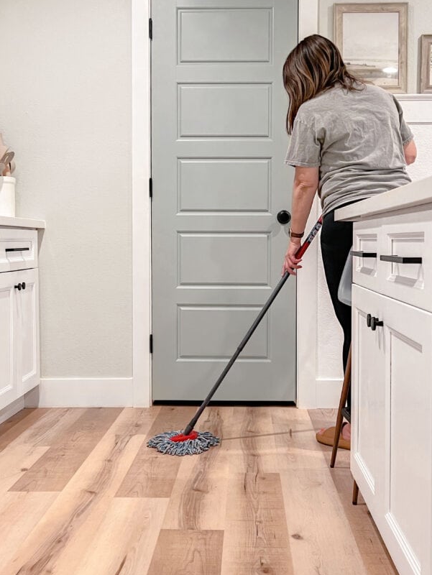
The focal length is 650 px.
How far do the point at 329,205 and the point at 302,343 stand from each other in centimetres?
103

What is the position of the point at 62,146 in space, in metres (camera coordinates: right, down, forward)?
(-0.79, -0.72, 3.36)

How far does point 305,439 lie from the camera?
2.83m

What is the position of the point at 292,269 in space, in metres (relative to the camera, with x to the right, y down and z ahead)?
(0.32, -0.08, 2.75)

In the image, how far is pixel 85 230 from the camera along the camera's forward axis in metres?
3.39

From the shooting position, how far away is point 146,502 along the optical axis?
6.93 feet

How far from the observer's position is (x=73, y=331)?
3.41m

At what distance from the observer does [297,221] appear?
2.69m

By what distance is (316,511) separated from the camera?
2.04 metres

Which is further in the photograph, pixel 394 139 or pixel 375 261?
pixel 394 139

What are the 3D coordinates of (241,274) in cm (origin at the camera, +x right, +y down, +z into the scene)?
(13, -6, 337)

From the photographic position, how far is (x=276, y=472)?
2.40 metres

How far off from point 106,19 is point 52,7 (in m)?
0.28

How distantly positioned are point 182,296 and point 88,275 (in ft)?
1.65

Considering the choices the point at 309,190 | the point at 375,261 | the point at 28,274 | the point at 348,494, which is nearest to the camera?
the point at 375,261

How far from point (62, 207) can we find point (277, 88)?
4.12ft

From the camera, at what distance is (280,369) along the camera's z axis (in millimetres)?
3384

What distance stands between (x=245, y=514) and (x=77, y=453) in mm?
896

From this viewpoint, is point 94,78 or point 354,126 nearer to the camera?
point 354,126

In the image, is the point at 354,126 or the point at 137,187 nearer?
the point at 354,126

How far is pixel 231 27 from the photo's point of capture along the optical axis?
3.29m

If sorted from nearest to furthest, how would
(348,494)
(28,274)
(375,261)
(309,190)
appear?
1. (375,261)
2. (348,494)
3. (309,190)
4. (28,274)

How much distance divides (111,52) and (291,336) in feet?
5.61
